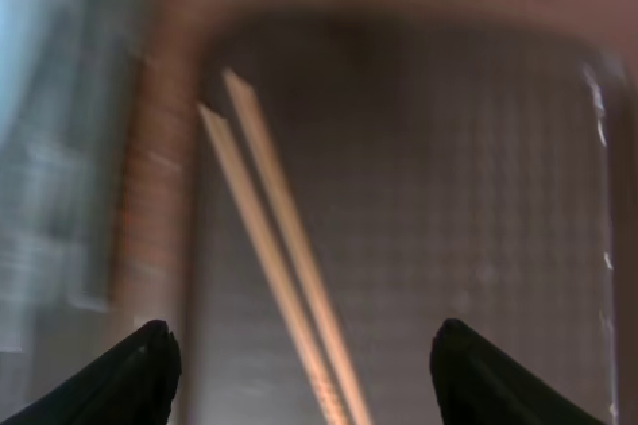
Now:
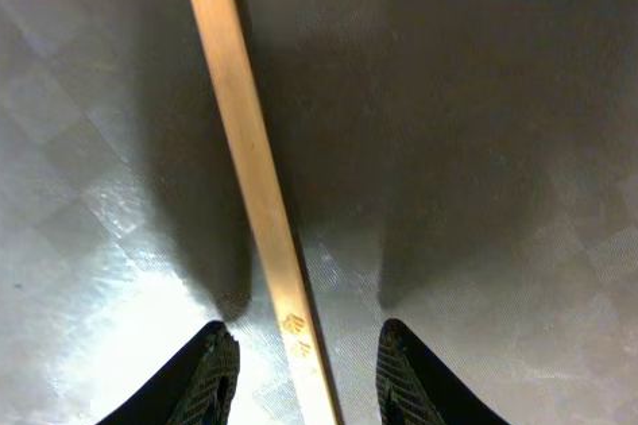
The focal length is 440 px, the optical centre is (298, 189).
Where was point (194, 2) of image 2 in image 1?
[274, 275]
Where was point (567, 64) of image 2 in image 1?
[393, 269]
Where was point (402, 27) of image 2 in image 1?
[338, 269]
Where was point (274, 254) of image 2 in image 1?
[311, 355]
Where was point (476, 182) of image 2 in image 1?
[375, 314]
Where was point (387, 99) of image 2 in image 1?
[338, 292]
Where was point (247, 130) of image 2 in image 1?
[295, 311]
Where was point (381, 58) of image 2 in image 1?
[333, 280]
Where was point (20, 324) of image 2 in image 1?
[216, 407]
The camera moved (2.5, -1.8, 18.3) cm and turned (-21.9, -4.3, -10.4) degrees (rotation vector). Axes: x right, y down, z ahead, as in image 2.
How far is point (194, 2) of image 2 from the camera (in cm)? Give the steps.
In image 1: (274, 275)
Lens distortion: small
Corrected for the turn = (274, 275) rotated by (21.9, 4.3, 10.4) degrees = (308, 103)
Disparity in x = 308 - 194 = 114 px
Pixels from centre = 308 - 298 = 10 px
Depth = (focal length * move right - pixels from centre * move ahead) / disparity = (440 * 2.5 - 10 * 18.3) / 114 = (1100 - 183) / 114 = 917 / 114 = 8.0 cm
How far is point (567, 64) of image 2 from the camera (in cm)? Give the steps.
In image 1: (393, 269)
Lens distortion: small
Corrected for the turn = (393, 269) rotated by (21.9, 4.3, 10.4) degrees = (427, 119)
Disparity in x = 427 - 567 = -140 px
Pixels from centre = 427 - 298 = 129 px
Depth = (focal length * move right - pixels from centre * move ahead) / disparity = (440 * 2.5 - 129 * 18.3) / (-140) = (1100 - 2360.7) / (-140) = -1260.7 / (-140) = 9.0 cm
